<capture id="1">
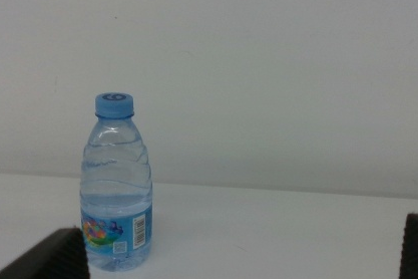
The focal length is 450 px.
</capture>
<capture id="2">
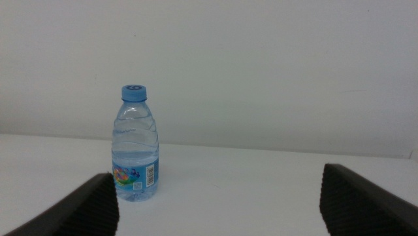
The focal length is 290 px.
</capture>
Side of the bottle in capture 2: left.
